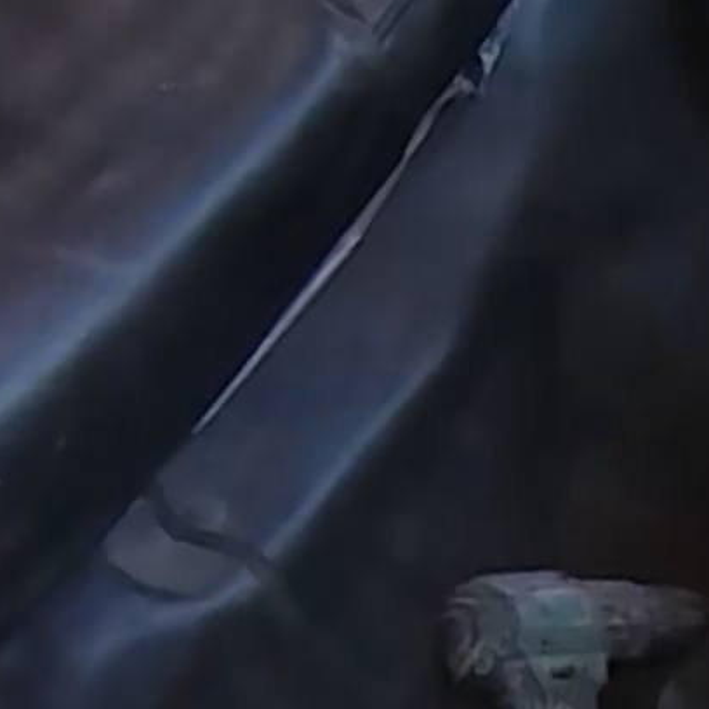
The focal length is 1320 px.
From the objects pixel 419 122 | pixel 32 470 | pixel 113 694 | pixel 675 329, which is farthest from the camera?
pixel 675 329

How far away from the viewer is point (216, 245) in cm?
54.5

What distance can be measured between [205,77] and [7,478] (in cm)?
19.6

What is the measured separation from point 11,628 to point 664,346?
0.391 m

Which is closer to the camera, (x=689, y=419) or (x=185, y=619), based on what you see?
(x=185, y=619)

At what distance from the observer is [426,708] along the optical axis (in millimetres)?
754

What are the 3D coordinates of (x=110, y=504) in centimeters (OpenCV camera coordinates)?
(-9.8, 6.0, 54.0)

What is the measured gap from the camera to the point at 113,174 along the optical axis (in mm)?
558

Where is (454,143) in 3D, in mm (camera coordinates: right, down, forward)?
(54, -114, 706)

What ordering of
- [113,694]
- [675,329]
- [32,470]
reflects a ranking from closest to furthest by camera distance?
1. [32,470]
2. [113,694]
3. [675,329]

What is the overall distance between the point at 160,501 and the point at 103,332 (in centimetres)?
15.2

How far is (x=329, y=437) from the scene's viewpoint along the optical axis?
2.200 feet

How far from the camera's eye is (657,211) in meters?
0.708

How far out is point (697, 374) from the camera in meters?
0.777

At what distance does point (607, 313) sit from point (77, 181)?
0.327m

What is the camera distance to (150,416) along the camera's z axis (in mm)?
535

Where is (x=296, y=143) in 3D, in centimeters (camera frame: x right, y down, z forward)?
(-2.5, -9.2, 57.1)

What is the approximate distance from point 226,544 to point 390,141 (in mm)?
213

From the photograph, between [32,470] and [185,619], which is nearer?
[32,470]

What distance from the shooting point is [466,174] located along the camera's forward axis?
0.705 meters

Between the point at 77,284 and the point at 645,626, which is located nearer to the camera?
the point at 77,284

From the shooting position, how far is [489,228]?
70.4cm

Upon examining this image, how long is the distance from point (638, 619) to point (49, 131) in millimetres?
438
